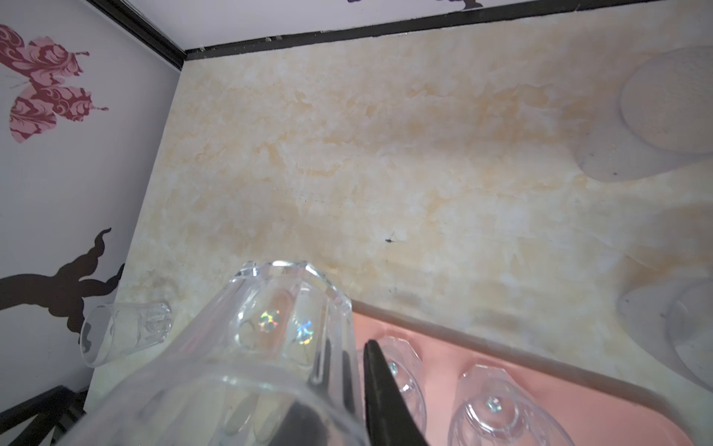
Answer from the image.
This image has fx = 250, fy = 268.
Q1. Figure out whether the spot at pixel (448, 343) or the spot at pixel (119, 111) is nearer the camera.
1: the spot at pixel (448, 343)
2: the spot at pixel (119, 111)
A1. 1: the spot at pixel (448, 343)

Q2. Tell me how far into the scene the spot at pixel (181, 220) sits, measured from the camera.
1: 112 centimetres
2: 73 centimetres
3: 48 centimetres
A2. 3: 48 centimetres

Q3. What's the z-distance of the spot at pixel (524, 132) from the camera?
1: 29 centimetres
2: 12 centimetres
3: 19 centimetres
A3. 1: 29 centimetres

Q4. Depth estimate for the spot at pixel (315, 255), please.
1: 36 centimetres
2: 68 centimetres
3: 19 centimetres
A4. 1: 36 centimetres

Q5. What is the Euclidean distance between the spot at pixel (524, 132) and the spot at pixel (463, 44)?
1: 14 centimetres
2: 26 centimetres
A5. 1: 14 centimetres

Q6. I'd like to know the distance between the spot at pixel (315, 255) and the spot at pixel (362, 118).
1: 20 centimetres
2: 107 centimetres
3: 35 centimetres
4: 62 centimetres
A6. 1: 20 centimetres

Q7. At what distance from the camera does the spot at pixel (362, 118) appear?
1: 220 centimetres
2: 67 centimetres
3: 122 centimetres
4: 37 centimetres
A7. 4: 37 centimetres

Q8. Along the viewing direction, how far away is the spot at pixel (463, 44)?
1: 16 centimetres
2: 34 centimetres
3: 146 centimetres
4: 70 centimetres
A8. 2: 34 centimetres

